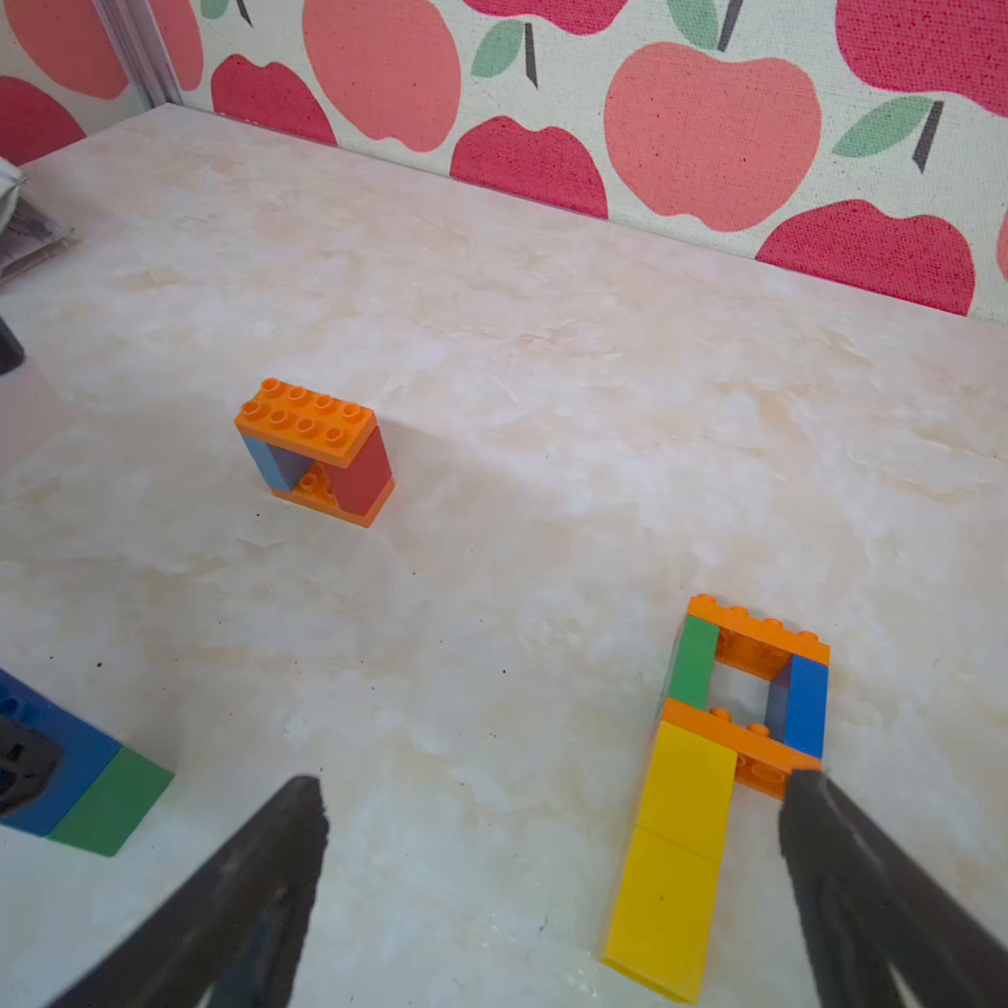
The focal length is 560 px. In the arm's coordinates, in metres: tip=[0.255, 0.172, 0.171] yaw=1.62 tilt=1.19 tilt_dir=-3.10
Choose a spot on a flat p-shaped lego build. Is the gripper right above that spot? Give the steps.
Flat p-shaped lego build: pixel (685, 837)
Going straight down, the gripper lands at: (535, 927)
Error right in the picture ≈ 0.055 m
Error up in the picture ≈ 0.023 m
Picture right, in the arm's axes = (cos(yaw), sin(yaw)) = (cos(1.62), sin(1.62)) = (-0.049, 0.999)
Picture up, in the arm's axes = (-sin(yaw), cos(yaw)) = (-0.999, -0.049)
Move = error right × picture right + error up × picture up = 0.055 × (-0.049, 0.999) + 0.023 × (-0.999, -0.049) = (-0.026, 0.054) m
New position = tip + move = (0.255, 0.172) + (-0.026, 0.054) = (0.229, 0.226) m
Distance to move = √((-0.026)² + 0.054²) = 0.060 m
Lined up (within 0.02 m)? 0.060 ≥ 0.02, so no
